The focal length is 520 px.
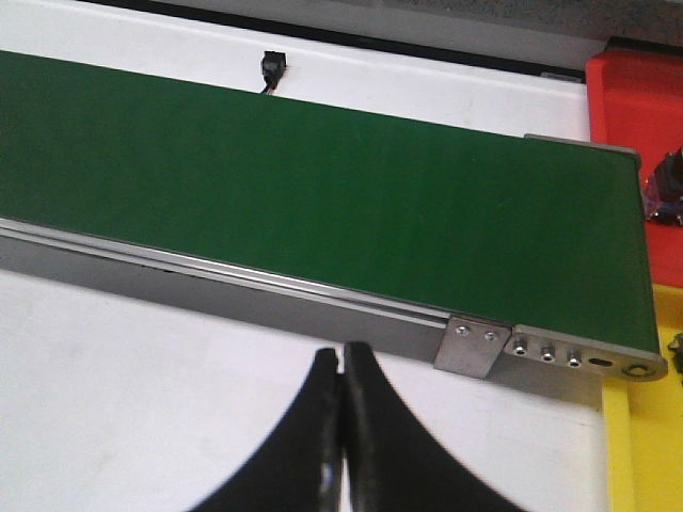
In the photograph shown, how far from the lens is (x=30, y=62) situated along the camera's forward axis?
0.413m

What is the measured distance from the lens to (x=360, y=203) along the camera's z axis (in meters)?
0.333

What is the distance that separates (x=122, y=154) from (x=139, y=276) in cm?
8.4

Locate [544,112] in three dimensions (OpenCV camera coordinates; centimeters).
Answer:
(19.1, -12.1, 48.9)

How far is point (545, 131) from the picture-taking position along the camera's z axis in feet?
1.558

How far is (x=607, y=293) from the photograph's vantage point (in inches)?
11.65

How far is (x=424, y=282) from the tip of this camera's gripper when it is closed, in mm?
189

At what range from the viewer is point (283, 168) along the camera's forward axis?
1.147 feet

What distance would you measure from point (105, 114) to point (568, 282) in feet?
1.075

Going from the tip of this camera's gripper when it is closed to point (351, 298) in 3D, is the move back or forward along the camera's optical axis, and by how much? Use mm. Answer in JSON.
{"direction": "forward", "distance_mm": 182}

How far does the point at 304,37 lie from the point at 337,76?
0.073 meters

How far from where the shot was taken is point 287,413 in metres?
0.086

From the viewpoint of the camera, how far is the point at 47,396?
33.0cm

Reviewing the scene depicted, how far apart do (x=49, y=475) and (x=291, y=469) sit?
0.989 ft

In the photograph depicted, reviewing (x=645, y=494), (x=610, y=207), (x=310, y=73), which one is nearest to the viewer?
(x=645, y=494)

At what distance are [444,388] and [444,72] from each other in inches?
12.76

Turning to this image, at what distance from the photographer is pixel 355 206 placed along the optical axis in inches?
13.06

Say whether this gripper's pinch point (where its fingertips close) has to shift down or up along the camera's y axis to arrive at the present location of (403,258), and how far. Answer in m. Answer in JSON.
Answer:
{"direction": "up", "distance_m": 0.023}

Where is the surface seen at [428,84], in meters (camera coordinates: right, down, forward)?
(0.087, -0.154, 0.511)

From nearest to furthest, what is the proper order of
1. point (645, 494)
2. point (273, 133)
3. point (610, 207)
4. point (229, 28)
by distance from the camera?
point (645, 494), point (610, 207), point (273, 133), point (229, 28)

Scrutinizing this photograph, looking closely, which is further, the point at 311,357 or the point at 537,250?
the point at 311,357

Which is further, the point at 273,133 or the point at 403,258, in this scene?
the point at 273,133

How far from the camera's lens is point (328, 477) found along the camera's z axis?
68 mm

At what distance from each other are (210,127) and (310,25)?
23.7 cm

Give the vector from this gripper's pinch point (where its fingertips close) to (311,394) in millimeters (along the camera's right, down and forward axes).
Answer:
(-8, -6, -26)

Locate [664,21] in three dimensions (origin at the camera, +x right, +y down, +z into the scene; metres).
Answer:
(0.272, -0.185, 0.441)

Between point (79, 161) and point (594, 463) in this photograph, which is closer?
point (594, 463)
